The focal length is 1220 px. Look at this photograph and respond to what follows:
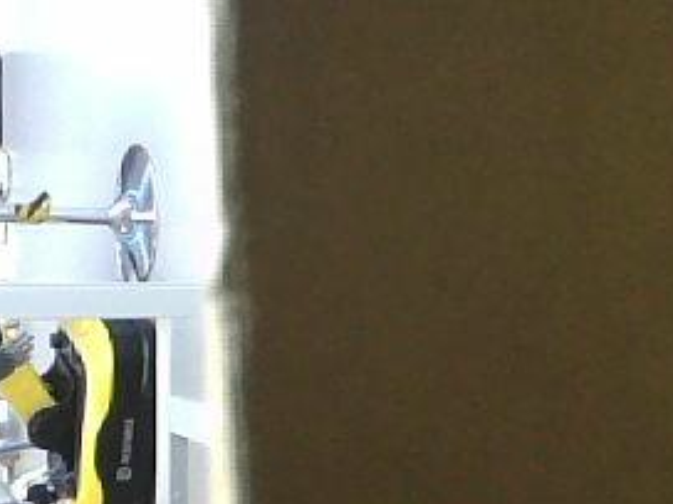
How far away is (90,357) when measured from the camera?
3352 mm

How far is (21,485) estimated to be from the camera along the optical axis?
3.822 m

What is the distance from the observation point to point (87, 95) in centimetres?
396.3

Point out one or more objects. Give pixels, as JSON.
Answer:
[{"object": "board", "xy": [624, 258]}]

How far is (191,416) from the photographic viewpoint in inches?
109.71

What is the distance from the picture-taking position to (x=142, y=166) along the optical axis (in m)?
3.475

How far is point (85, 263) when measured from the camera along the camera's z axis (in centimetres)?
385.4
